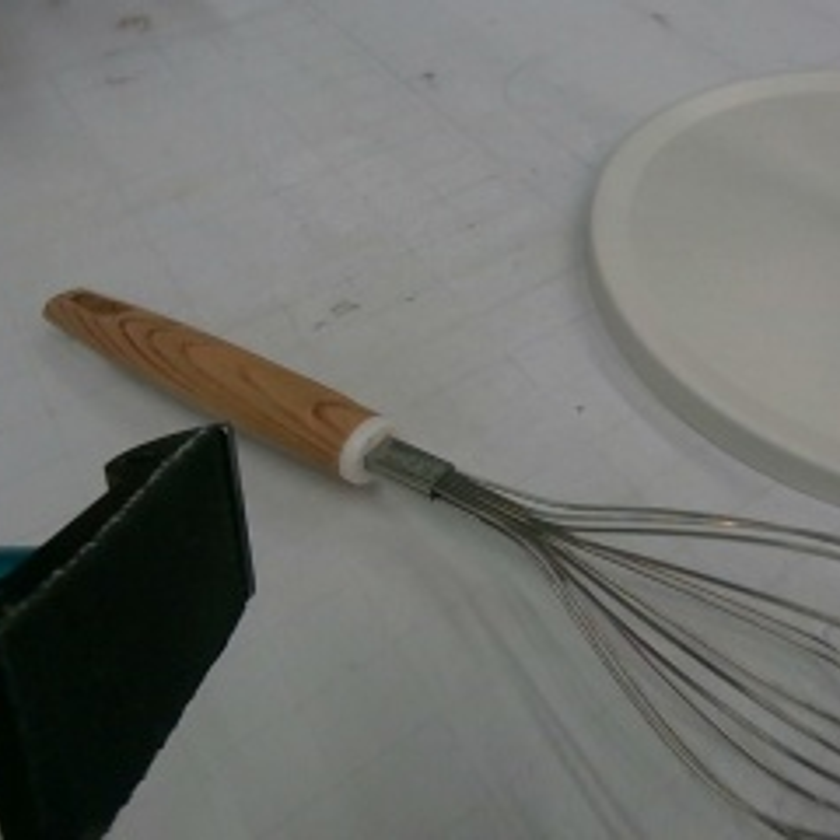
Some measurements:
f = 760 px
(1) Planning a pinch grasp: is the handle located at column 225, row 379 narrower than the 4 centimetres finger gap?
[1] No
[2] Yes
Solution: 2
